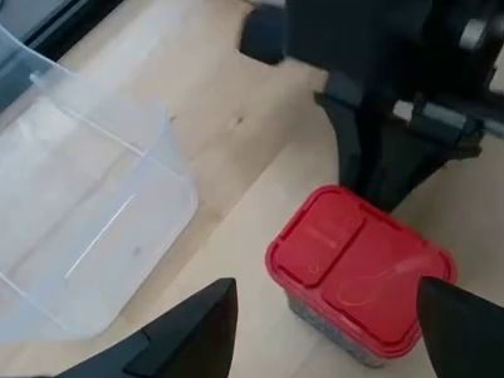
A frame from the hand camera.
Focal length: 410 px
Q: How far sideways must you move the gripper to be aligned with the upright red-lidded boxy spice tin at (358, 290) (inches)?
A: Just about 0.6 inches right.
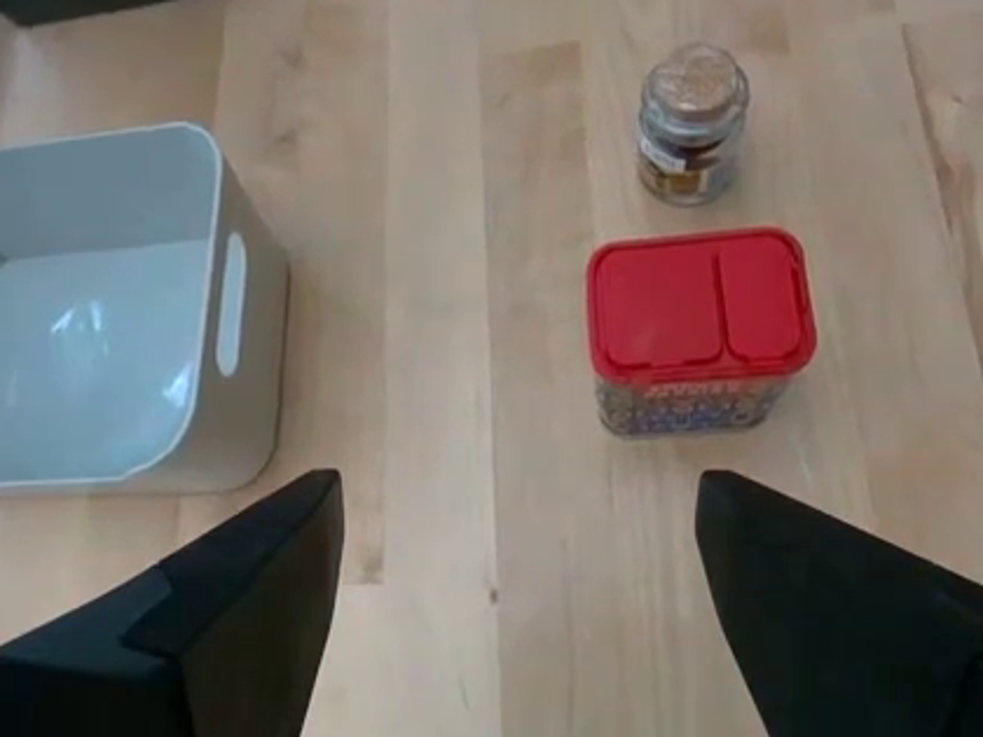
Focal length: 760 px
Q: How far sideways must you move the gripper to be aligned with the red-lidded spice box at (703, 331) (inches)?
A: Just about 2.5 inches right.
